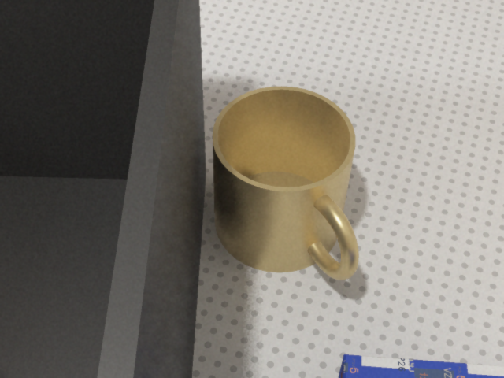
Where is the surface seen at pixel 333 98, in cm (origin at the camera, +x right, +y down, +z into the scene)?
(6.1, -6.7, 58.1)

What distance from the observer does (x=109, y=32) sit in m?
0.426

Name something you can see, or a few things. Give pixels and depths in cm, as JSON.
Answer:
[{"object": "mug", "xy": [284, 156], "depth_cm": 51.7}]

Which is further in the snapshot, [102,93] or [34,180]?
[34,180]

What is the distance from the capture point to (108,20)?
420 mm

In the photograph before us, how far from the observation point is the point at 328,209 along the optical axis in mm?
425

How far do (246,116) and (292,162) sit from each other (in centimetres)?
5.8

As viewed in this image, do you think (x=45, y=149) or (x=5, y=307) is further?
(x=45, y=149)

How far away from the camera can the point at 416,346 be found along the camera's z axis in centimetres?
45.3

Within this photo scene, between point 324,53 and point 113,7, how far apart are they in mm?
240

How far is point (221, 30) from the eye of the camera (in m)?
0.628

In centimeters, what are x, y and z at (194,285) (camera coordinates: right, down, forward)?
(-3.2, 5.4, 43.5)

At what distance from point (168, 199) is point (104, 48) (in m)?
0.184

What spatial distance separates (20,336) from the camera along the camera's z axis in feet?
1.470

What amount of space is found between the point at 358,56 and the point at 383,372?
11.38 inches

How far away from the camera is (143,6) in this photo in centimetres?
41.2

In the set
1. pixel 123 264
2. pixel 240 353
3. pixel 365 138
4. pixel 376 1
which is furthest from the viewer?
pixel 376 1

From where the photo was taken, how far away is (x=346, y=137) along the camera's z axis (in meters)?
0.459
